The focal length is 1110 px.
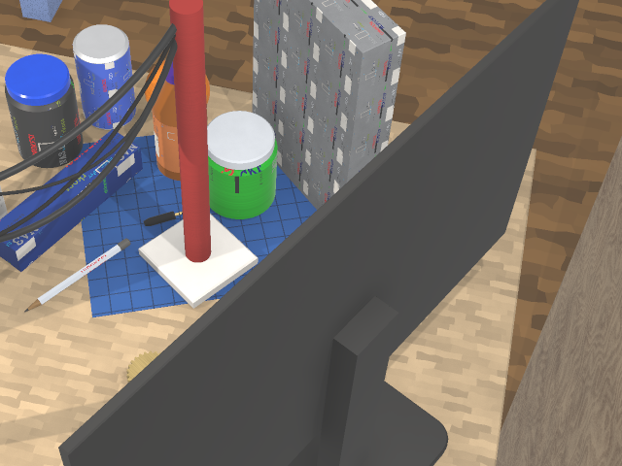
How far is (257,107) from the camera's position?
52.80 inches

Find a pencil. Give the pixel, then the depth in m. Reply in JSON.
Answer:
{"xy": [80, 274], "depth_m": 1.247}

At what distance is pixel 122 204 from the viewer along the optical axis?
1.321 m

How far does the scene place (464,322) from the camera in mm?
1245

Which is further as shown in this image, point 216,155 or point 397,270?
point 216,155

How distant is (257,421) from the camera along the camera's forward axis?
864 mm

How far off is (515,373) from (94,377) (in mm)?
1173

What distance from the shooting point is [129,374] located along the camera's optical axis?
115.9 cm

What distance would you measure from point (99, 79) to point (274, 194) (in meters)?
0.248

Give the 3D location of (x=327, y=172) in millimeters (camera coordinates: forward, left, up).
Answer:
(1260, -18, 69)

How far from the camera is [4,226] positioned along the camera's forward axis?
1.240 meters

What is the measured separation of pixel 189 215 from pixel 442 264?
0.969 ft

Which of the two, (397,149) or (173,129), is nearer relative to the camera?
(397,149)

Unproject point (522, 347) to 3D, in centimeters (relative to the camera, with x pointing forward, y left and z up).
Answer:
(219.9, -41.8, -22.6)

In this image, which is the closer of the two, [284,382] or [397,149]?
[397,149]

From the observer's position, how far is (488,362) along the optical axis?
3.988ft

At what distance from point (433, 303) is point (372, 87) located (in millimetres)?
226

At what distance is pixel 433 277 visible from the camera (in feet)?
3.437
